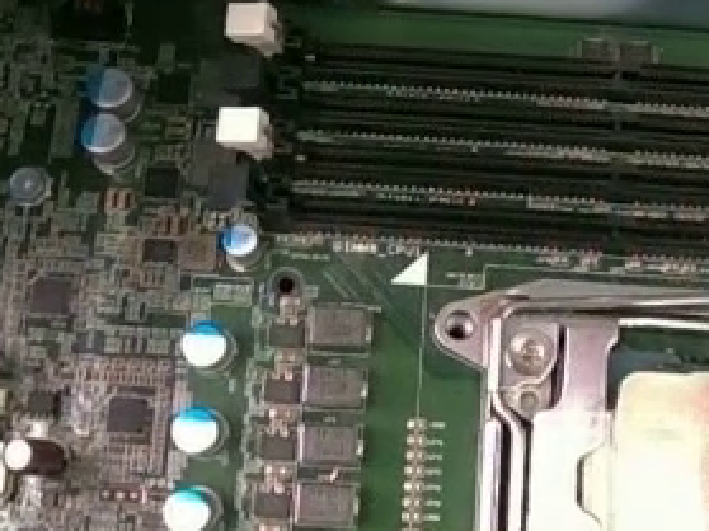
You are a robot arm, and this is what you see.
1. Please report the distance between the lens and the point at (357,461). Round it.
0.17 m
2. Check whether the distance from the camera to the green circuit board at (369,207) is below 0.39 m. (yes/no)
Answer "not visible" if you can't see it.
yes
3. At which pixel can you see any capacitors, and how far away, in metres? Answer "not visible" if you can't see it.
(194,428), 0.17 m
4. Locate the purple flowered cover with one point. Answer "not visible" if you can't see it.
not visible
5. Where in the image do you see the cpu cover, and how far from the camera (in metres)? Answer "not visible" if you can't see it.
(537,438), 0.17 m
